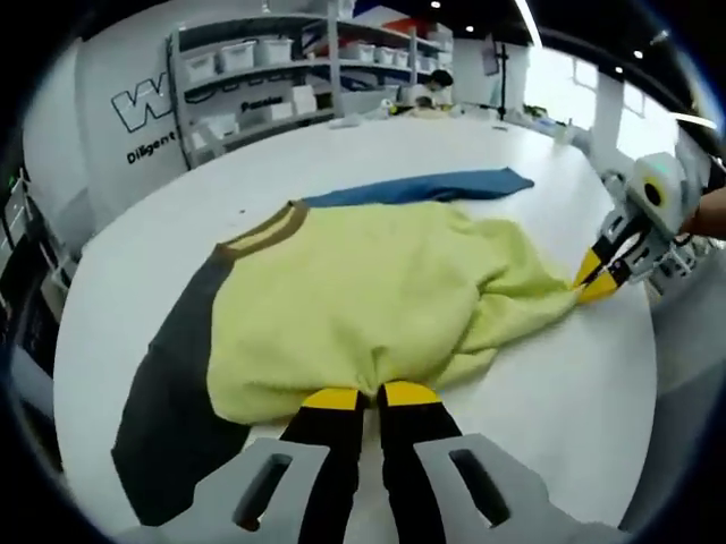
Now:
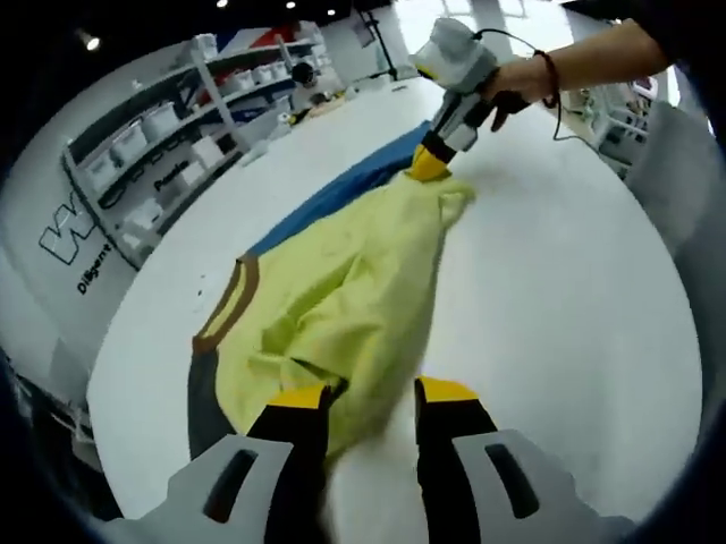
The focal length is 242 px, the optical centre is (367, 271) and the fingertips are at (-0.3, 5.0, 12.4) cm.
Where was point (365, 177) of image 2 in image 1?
[431, 189]
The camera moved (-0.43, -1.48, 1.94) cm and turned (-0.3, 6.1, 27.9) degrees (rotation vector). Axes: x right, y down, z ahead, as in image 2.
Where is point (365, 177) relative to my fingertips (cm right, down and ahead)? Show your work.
In image 1: (431, 189)
Lens distortion: small
With the camera's turn undone = (431, 189) rotated by (0.3, -6.1, -27.9) degrees = (360, 175)
Parallax in x = 360 - 365 = -5 px, too small to triangulate
Depth ≈ 30.6 cm
Right of the camera ≈ -0.3 cm
Down from the camera ≈ -12.6 cm
From the fingertips = (right, down, depth) - fingertips = (-0.3, -12.6, 30.6) - (-0.3, 5.0, 12.4) = (0.0, -17.6, 18.2) cm
Would the fingertips close on that exact spot? no
